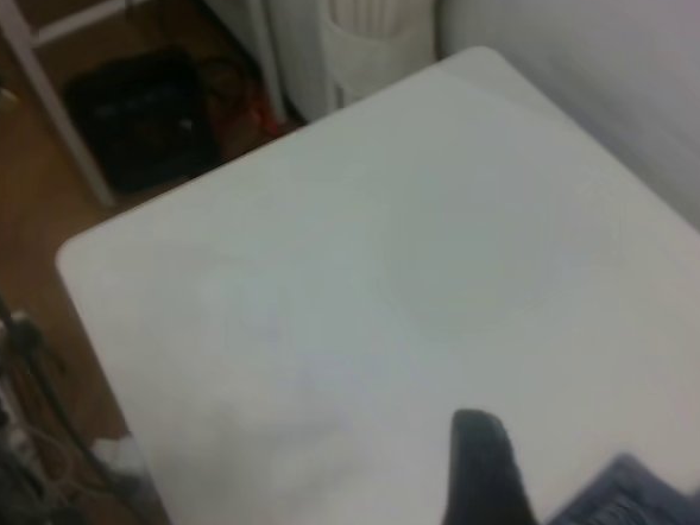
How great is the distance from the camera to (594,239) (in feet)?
2.534

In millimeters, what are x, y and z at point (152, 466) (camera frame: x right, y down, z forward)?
(-184, 190, 677)

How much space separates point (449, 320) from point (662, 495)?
0.800 feet

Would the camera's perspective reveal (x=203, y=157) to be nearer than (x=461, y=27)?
No

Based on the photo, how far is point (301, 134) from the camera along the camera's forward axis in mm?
907

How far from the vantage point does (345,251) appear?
0.796 meters

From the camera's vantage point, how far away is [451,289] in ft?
2.476

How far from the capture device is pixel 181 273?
0.801m

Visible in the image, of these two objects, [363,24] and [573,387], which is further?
[363,24]

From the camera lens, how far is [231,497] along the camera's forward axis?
2.140 ft

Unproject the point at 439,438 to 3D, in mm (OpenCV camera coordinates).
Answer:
(82, 162, 663)

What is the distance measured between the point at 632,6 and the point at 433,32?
1.193ft

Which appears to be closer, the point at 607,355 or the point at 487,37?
the point at 607,355

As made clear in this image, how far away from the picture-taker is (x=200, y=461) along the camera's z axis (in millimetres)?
674

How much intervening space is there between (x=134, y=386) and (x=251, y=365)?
0.387 feet

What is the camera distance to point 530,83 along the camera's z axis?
0.917 meters

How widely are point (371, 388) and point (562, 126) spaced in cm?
40.6

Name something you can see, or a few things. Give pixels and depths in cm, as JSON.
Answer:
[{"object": "black box", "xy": [146, 119], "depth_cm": 176.9}, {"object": "pants", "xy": [639, 508], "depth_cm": 60.5}, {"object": "white frame leg", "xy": [44, 88], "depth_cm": 144.2}]
